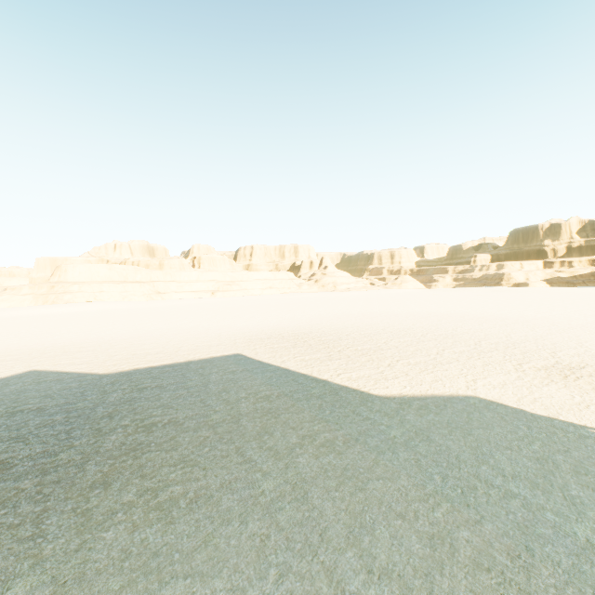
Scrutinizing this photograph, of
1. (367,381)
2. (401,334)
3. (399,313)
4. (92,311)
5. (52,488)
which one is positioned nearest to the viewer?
(52,488)

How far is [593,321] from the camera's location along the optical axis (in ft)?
82.2

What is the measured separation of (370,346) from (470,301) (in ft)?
127

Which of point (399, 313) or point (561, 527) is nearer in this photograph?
point (561, 527)

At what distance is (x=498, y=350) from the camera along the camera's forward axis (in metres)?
16.1

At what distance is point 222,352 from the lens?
17.7 m

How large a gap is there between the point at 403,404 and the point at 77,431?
32.0 ft

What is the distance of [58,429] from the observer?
859 cm

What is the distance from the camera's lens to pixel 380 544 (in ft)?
15.0

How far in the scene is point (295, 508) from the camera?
5.34m

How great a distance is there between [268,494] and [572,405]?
9.64 meters

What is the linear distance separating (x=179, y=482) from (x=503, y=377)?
39.5ft

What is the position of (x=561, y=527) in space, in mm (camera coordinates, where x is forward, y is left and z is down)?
(4762, -4233, 3683)

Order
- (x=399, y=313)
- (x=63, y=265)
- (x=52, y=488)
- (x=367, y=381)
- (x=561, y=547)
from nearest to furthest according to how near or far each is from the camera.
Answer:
(x=561, y=547), (x=52, y=488), (x=367, y=381), (x=399, y=313), (x=63, y=265)

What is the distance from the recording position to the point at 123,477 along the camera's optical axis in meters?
6.36

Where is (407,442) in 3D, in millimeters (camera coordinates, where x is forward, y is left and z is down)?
(7352, -2722, 3595)

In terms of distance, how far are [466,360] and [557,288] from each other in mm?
80924

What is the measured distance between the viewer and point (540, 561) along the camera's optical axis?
13.8 ft

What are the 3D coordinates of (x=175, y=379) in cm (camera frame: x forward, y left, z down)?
(1286, 528, 356)

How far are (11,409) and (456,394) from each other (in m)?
15.3

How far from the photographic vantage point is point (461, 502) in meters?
5.36

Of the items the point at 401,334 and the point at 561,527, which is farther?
the point at 401,334

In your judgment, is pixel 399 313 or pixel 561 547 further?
pixel 399 313
